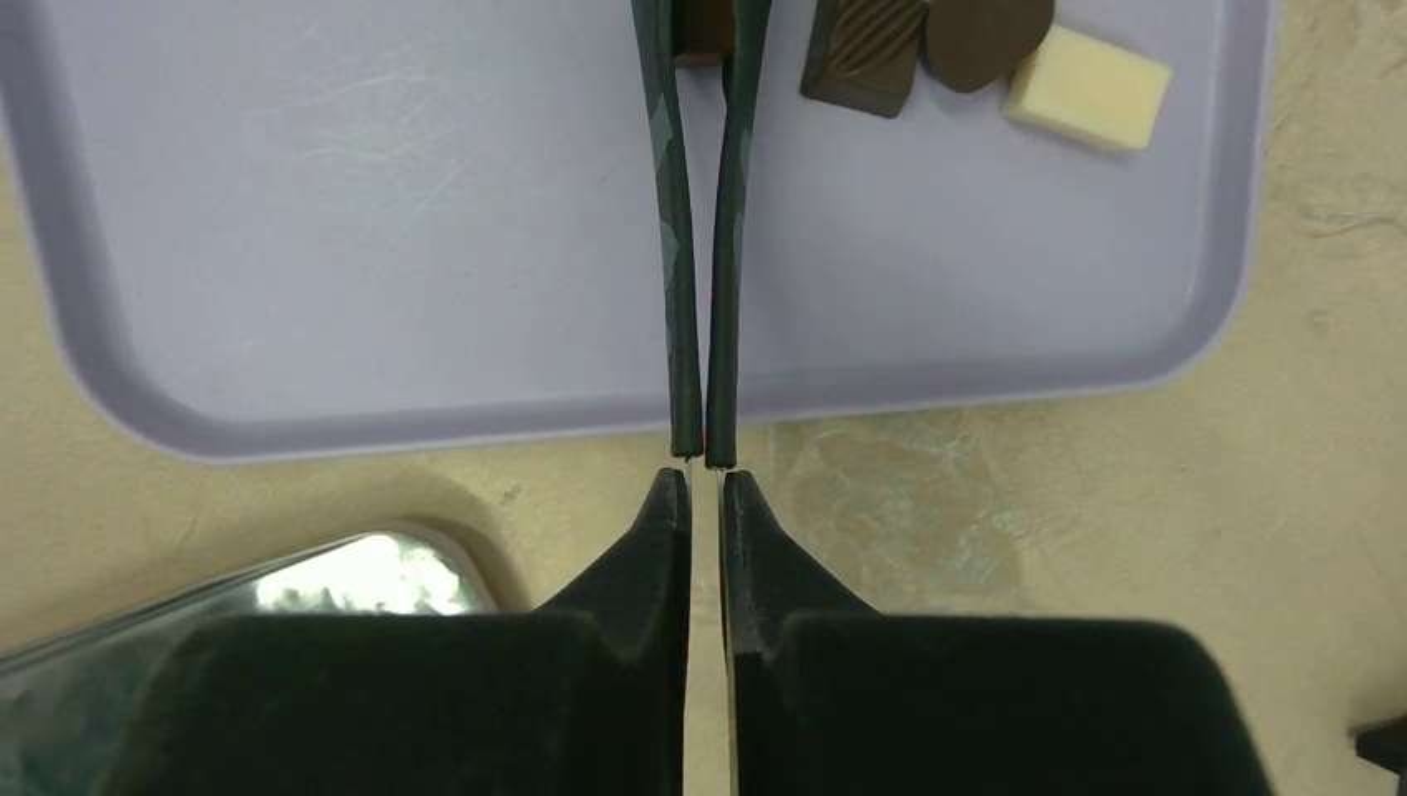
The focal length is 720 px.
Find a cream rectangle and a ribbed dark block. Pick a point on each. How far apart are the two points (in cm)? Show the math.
Cream rectangle: at (1087, 85), depth ≈ 17.9 cm
Ribbed dark block: at (865, 48), depth ≈ 17.1 cm
Gap across the image ≈ 5.8 cm
Depth gap = 17.9 - 17.1 = 0.8 cm
Total distance = sqrt(gap across the image^2 + depth gap^2) = sqrt(5.8^2 + 0.8^2) = 5.9 cm
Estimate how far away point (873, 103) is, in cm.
18.1
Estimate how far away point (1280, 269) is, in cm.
21.7
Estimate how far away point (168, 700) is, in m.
0.032
